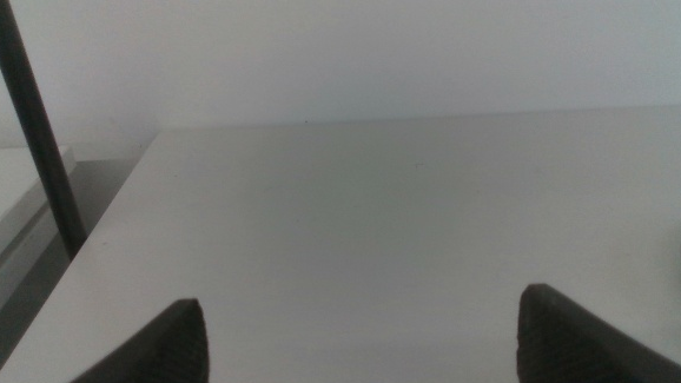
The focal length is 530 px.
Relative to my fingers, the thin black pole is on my left.
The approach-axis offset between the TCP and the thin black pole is 28.9 cm.
